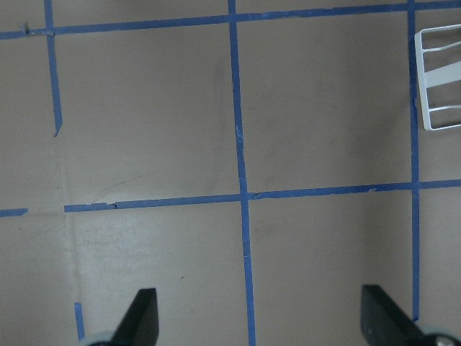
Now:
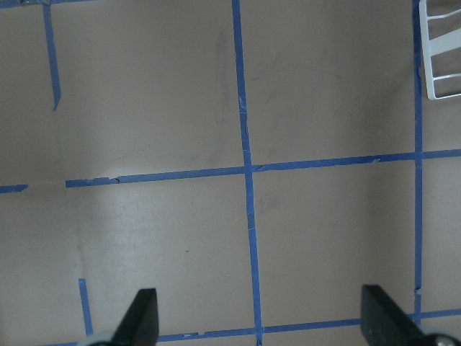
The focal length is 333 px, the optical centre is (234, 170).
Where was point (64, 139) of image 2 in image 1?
[64, 165]
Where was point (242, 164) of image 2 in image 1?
[238, 192]
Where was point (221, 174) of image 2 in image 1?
[217, 201]
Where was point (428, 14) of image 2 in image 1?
[424, 47]
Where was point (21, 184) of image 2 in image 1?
[21, 208]
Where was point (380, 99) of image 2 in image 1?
[376, 129]
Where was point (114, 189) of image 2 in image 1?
[111, 215]
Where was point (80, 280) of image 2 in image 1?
[75, 304]
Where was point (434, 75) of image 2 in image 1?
[430, 106]
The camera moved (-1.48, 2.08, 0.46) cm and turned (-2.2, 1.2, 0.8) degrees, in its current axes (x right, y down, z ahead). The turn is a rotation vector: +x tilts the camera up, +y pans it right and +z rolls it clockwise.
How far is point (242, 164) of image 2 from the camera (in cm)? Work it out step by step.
In image 1: (238, 192)
Lens distortion: small
Without the rotation = (238, 192) rotated by (2.2, -1.2, -0.8) degrees = (231, 179)
Disparity in y = 179 - 164 = 15 px
Pixels from centre = 179 - 170 = 9 px
Depth = (focal length * move down - pixels from centre * move ahead) / disparity = (333 * 2.08 - 9 * 0.46) / 15 = (692.64 - 4.14) / 15 = 688.5 / 15 = 45.9 cm
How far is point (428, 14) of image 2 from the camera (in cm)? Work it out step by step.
In image 1: (424, 47)
Lens distortion: small
Without the rotation = (424, 47) rotated by (2.2, -1.2, -0.8) degrees = (416, 31)
Disparity in y = 31 - 14 = 17 px
Pixels from centre = 31 - 170 = -139 px
Depth = (focal length * move down - pixels from centre * move ahead) / disparity = (333 * 2.08 - (-139) * 0.46) / 17 = (692.64 - (-63.94)) / 17 = 756.58 / 17 = 44.5 cm
